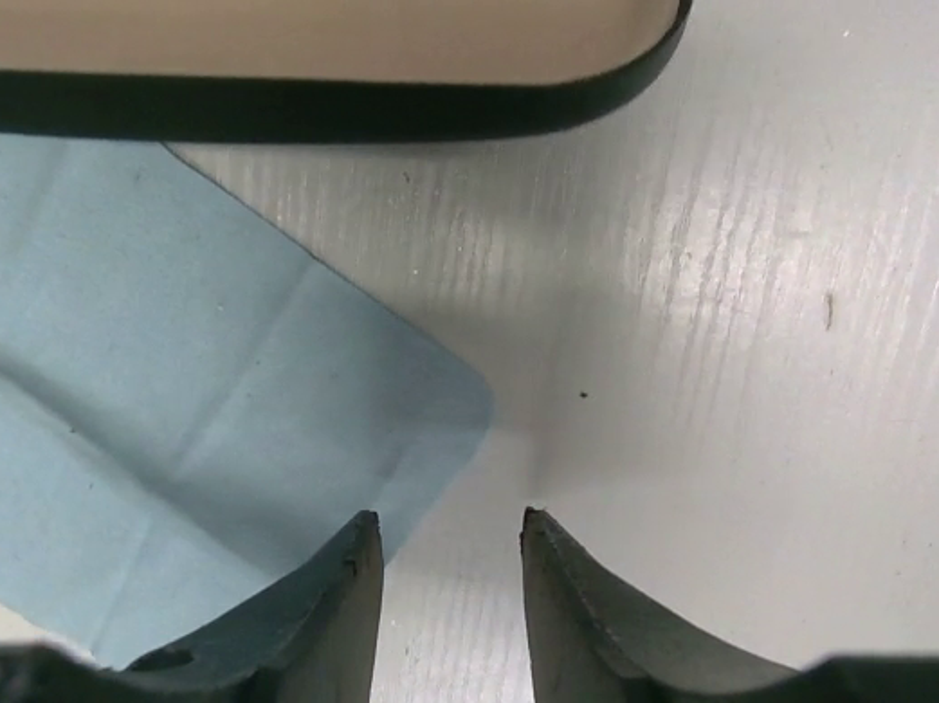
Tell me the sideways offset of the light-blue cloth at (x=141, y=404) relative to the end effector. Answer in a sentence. It's 73 millimeters left.
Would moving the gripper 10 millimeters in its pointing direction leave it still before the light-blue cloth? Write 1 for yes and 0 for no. 1
